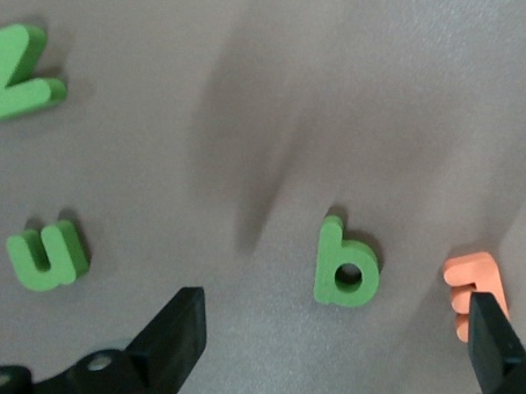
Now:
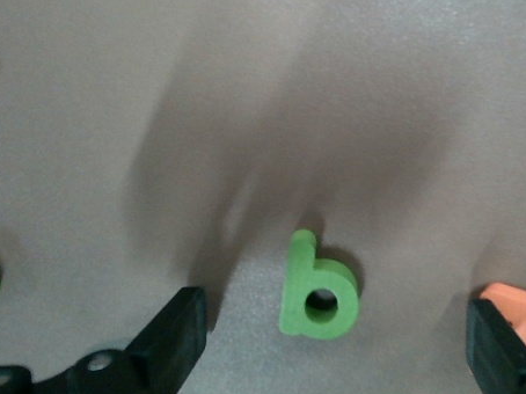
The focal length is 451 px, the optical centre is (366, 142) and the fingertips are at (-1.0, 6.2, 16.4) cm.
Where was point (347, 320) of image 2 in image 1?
[369, 291]
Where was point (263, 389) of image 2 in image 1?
[301, 354]
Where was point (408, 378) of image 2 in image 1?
[416, 346]
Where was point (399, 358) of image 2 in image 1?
[409, 328]
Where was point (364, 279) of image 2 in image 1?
[383, 257]
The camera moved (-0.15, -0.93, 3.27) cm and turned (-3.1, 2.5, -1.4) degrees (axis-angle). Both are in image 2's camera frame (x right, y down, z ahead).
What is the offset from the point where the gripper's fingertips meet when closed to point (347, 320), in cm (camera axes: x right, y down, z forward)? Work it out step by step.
In image 1: (369, 291)
Lens distortion: small
With the camera's turn undone = (369, 291) rotated by (3.1, -2.5, 1.4) degrees = (346, 264)
Shift in y = 264 - 320 = -56 px
Pixels from centre = 264 - 142 = 122 px
Depth = (focal length * move down - pixels from centre * move ahead) / shift = (451 * (-0.93) - 122 * 3.27) / (-56) = (-419.43 - 398.94) / (-56) = -818.37 / (-56) = 14.6 cm
Right of the camera = (x - centre x) * depth / focal length = (347 - 366) * 14.6 / 451 = -0.6 cm
Down from the camera = (y - centre y) * depth / focal length = (320 - 142) * 14.6 / 451 = 5.8 cm
From the fingertips = (right, down, depth) - fingertips = (-0.6, 5.8, 14.6) - (-1.0, 6.2, 16.4) = (0.4, -0.4, -1.8) cm
Would the fingertips close on that exact spot? yes
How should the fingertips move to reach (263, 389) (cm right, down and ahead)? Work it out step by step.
In image 1: (301, 354)
Lens distortion: small
With the camera's turn undone = (301, 354) rotated by (3.1, -2.5, 1.4) degrees = (278, 325)
Shift in y = 325 - 389 = -64 px
Pixels from centre = 325 - 142 = 183 px
Depth = (focal length * move down - pixels from centre * move ahead) / shift = (451 * (-0.93) - 183 * 3.27) / (-64) = (-419.43 - 598.41) / (-64) = -1017.84 / (-64) = 15.9 cm
Right of the camera = (x - centre x) * depth / focal length = (263 - 366) * 15.9 / 451 = -3.6 cm
Down from the camera = (y - centre y) * depth / focal length = (389 - 142) * 15.9 / 451 = 8.7 cm
From the fingertips = (right, down, depth) - fingertips = (-3.6, 8.7, 15.9) - (-1.0, 6.2, 16.4) = (-2.6, 2.5, -0.5) cm
Would the fingertips close on that exact spot? no
